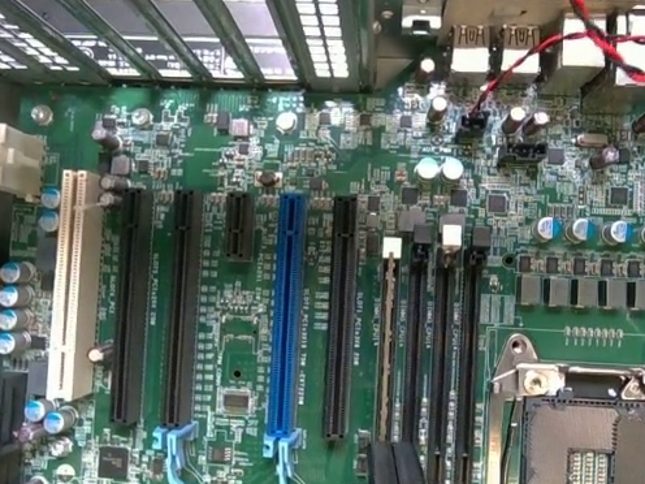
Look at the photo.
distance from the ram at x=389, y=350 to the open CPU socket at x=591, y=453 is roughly 8 cm
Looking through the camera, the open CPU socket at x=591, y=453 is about 18 cm away.
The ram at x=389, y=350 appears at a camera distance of 19 cm.
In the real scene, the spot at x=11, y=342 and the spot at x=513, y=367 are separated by 19 cm, point to point.
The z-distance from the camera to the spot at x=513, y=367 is 19 cm.
